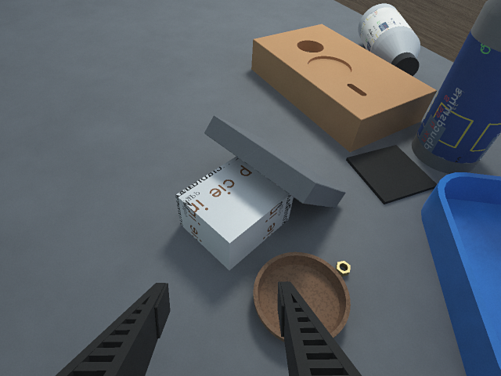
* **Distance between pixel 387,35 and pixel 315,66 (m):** 0.115
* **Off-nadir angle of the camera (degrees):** 43
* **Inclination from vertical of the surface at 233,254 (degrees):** 0
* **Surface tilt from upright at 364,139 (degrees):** 0
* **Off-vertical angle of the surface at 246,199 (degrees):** 90
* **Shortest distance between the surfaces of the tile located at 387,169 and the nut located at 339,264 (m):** 0.078
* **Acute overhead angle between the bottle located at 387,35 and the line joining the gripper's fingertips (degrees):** 89
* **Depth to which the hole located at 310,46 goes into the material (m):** 0.014
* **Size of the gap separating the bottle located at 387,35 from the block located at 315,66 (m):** 0.015
